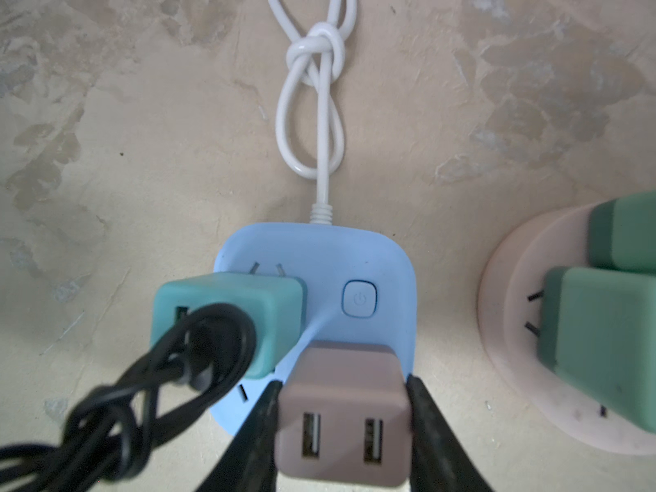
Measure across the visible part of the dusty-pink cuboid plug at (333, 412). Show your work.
True size ≈ 3.7 cm
Opposite edges: (278, 408), (411, 419)
Size in pixels = √((411 − 278)² + (419 − 408)²) = 133 px
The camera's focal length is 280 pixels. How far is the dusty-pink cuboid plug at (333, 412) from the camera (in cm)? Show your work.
Depth = focal length × true size ÷ size in pixels = 280 × 3.7 ÷ 133 = 7.8 cm
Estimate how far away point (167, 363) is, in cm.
7.0
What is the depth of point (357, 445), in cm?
7.6
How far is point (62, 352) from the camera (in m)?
0.173
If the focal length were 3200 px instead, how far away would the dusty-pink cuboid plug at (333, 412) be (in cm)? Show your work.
Depth = focal length × true size ÷ size in pixels = 3200 × 3.7 ÷ 133 = 89.0 cm
